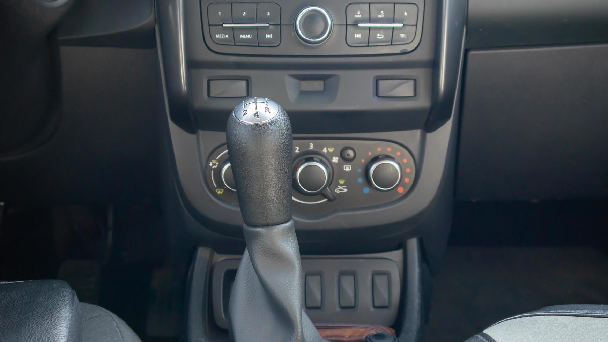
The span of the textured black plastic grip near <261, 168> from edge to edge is 4.4 cm.
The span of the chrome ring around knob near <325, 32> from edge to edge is 3.4 cm.
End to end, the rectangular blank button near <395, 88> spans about 3.7 cm.
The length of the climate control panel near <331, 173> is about 20.2 cm.
